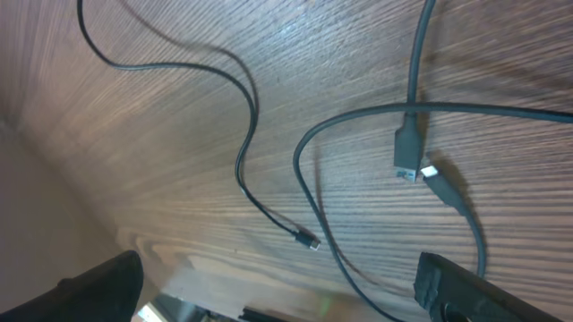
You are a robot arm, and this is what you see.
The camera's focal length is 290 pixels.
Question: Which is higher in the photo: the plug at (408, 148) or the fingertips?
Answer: The plug at (408, 148)

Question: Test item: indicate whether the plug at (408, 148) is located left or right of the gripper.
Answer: Right

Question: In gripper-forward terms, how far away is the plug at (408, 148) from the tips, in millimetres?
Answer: ~85 mm

